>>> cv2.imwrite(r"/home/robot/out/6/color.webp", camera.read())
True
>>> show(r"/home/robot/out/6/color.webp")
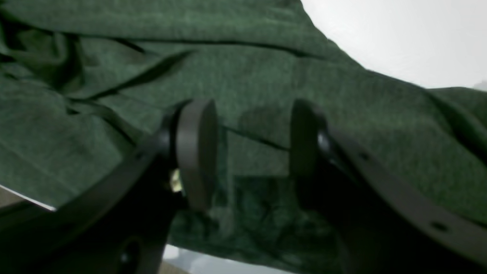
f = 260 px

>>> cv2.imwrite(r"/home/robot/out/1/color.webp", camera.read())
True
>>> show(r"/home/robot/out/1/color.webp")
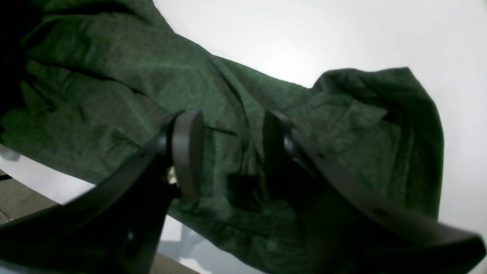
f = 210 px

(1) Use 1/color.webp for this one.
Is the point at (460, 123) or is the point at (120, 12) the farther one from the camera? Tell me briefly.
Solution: Looks like the point at (120, 12).
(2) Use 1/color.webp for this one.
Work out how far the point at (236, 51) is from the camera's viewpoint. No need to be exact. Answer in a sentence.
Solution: It's roughly 7 inches from the lens.
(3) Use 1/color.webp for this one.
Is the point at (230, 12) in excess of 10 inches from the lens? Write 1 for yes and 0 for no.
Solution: 0
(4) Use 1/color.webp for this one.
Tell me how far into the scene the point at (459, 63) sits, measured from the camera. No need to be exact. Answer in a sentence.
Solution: It's about 6 inches away.
